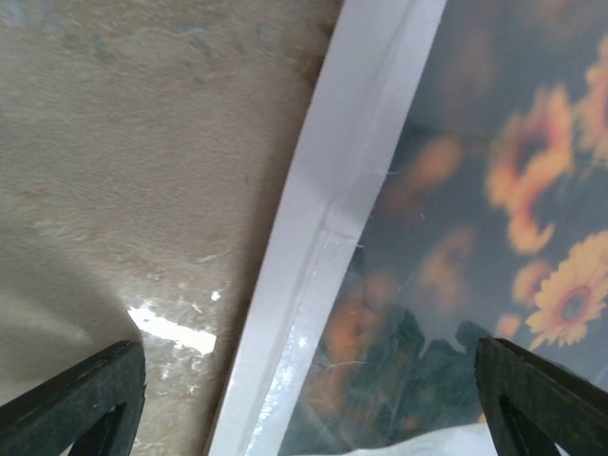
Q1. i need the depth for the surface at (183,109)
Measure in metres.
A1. 0.082 m

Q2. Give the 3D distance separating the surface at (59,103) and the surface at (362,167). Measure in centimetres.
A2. 7.2 cm

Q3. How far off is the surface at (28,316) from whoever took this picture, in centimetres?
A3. 8.3 cm

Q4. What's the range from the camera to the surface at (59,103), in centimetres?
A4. 7.2 cm

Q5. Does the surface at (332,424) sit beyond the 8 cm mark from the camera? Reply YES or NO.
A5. YES

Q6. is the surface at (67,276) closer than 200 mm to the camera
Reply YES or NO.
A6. YES

